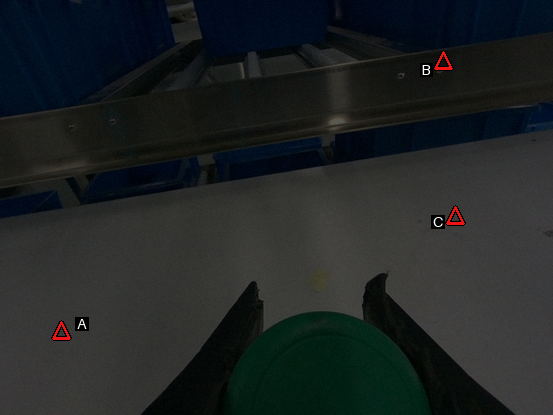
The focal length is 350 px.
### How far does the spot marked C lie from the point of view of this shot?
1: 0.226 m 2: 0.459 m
2

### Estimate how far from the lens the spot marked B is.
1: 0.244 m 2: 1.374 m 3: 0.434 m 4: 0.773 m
3

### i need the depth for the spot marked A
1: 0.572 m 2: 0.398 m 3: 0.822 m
2

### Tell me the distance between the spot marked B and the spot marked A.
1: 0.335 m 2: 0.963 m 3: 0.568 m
3

